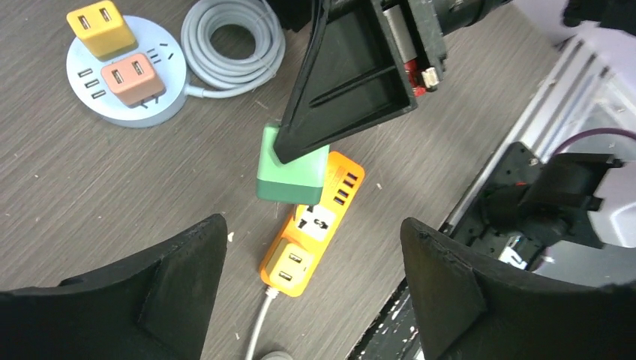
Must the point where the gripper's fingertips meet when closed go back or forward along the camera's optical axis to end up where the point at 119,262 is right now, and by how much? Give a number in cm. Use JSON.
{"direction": "back", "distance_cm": 5.9}

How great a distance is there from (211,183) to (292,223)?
100 mm

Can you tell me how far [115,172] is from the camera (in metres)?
0.333

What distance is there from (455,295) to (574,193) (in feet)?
0.943

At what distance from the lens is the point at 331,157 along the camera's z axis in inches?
13.99

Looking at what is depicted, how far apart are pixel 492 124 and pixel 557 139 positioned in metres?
0.113

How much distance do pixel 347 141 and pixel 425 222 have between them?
0.470ft

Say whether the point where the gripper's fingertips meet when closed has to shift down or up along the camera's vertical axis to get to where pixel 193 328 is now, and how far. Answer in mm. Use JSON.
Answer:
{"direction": "down", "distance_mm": 31}

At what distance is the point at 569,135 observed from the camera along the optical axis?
1.564ft

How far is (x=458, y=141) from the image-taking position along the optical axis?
0.432m

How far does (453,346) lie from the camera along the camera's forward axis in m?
0.090

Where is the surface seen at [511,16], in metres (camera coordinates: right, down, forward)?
(0.285, -0.244, 0.473)

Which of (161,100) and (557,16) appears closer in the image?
(161,100)

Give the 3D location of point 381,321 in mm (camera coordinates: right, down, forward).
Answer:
(76, 167, 388)

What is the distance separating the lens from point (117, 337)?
0.068 m

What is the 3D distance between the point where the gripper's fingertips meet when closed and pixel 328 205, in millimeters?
201

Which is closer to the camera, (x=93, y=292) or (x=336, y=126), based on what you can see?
(x=93, y=292)

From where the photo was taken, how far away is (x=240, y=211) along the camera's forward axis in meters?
0.359

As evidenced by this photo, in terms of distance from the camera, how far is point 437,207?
0.416m

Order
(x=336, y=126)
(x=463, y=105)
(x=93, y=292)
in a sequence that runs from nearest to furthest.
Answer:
1. (x=93, y=292)
2. (x=336, y=126)
3. (x=463, y=105)

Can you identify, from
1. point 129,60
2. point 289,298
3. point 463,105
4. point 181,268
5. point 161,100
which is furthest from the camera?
point 463,105

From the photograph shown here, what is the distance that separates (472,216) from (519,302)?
393mm

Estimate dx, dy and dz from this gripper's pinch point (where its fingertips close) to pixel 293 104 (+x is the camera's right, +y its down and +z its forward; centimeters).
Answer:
(-1.1, -6.0, 2.6)

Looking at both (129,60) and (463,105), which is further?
(463,105)

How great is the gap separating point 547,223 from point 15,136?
0.527 metres

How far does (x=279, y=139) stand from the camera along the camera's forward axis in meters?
0.181

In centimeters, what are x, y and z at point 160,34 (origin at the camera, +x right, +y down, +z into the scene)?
(-16.0, -15.0, 32.5)
